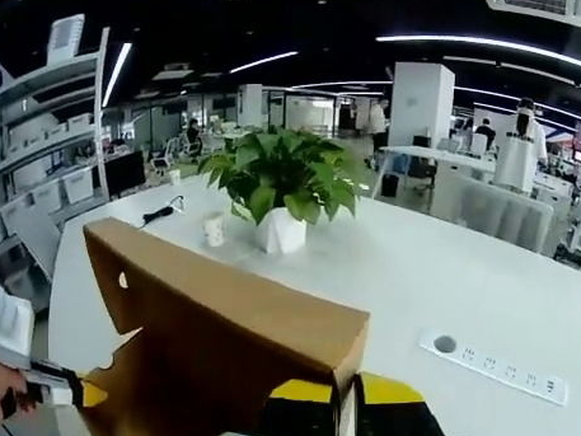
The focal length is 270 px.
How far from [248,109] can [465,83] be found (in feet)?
17.062

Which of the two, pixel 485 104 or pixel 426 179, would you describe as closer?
pixel 426 179

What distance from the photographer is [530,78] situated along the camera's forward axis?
323.8 centimetres

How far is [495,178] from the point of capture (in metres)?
1.985

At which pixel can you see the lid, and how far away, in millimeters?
[232, 303], 120 millimeters

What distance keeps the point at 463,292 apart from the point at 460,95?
6.804m

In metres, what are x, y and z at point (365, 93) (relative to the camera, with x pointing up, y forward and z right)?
(2.963, 5.633, 1.600)

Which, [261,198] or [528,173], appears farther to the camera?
[528,173]

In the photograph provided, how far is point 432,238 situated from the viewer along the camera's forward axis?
73.2cm

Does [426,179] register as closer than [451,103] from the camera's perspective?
Yes

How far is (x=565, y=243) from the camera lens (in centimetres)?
146.7

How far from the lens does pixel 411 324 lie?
0.407 meters

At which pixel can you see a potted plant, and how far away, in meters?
(279,188), 0.578 meters

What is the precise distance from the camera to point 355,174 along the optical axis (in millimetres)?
600

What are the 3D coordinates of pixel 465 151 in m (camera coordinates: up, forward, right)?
(1.276, 3.911, 3.004)

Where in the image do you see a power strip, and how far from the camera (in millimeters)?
(495, 369), 276 millimeters

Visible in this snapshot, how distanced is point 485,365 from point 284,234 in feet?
1.688

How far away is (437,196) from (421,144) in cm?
239.8

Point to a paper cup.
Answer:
[214, 229]

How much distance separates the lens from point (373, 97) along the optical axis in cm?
560.2

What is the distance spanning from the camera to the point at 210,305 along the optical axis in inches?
4.63
